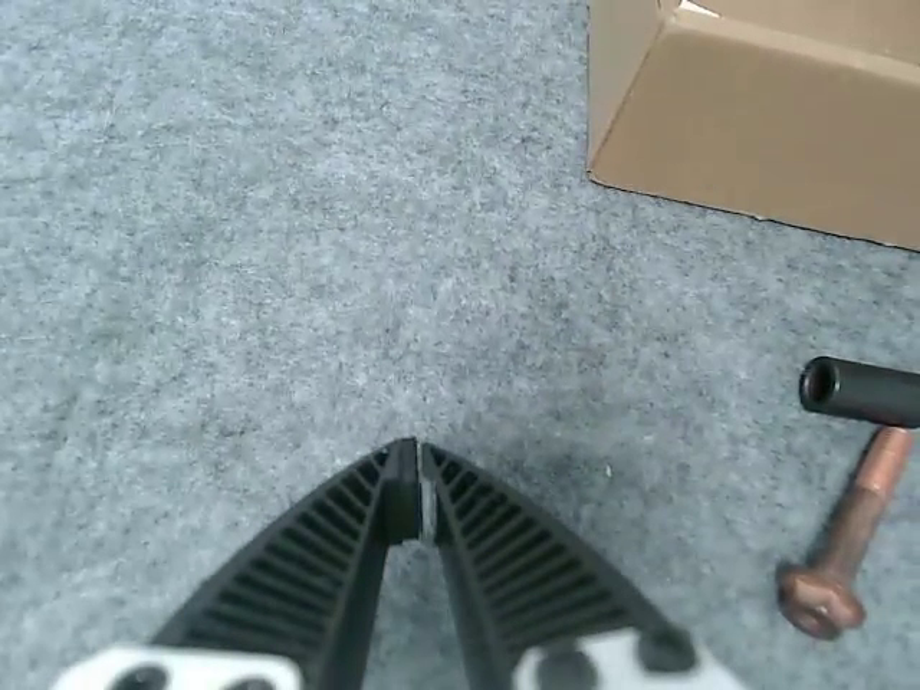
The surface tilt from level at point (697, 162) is 90°.
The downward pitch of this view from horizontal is 62°.
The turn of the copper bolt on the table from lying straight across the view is 44°.
